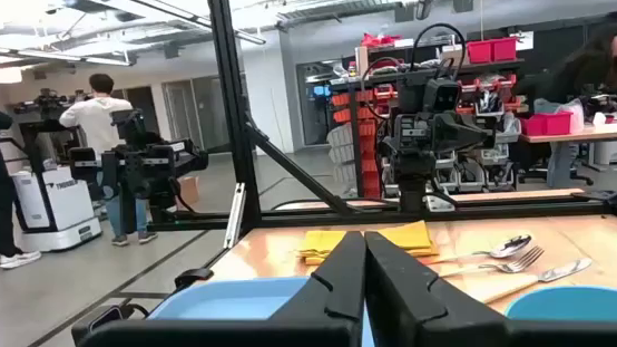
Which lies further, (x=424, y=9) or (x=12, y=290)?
(x=424, y=9)

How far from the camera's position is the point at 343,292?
0.07 m

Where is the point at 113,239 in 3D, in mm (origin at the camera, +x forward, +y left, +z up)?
(3403, 1811, -613)

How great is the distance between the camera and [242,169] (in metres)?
0.78

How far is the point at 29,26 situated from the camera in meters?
4.62

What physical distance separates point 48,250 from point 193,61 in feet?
9.36

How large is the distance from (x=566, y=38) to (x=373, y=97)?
235.6 centimetres

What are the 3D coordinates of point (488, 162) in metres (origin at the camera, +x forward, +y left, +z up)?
(2.048, -1.050, 0.065)

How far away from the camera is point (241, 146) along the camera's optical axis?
0.77 meters

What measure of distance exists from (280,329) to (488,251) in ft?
1.96

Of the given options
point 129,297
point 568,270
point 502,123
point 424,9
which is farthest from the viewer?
point 424,9

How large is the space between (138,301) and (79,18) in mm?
4022

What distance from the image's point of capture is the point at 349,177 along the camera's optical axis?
2.66m

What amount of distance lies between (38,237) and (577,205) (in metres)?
3.86

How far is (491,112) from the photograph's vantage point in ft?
6.47

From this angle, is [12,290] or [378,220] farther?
[12,290]

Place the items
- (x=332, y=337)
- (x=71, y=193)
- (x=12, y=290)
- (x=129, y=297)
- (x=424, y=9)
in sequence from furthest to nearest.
(x=424, y=9)
(x=71, y=193)
(x=12, y=290)
(x=129, y=297)
(x=332, y=337)

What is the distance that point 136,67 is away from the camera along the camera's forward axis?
4964 mm

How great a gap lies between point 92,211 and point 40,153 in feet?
2.19

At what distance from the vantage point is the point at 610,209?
620mm

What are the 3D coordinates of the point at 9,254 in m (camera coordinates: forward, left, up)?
(3.057, 2.469, -0.675)

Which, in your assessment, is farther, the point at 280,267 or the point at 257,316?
the point at 280,267

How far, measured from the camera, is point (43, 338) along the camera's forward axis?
6.388ft
